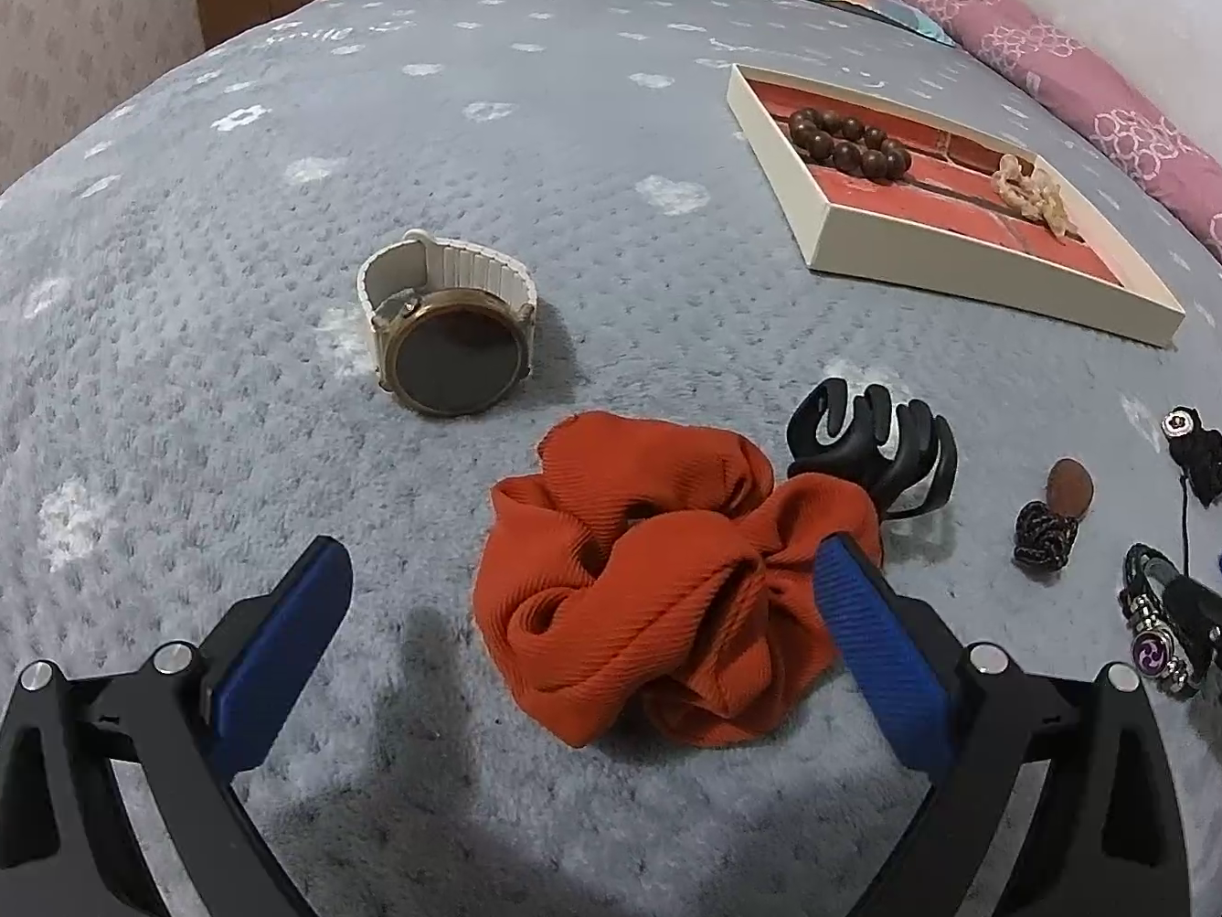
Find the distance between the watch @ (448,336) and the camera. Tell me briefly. The camera is separated from the watch @ (448,336) by 158 mm.
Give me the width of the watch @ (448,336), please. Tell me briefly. A gripper closing on the watch @ (448,336) needs an opening of about 50 mm.
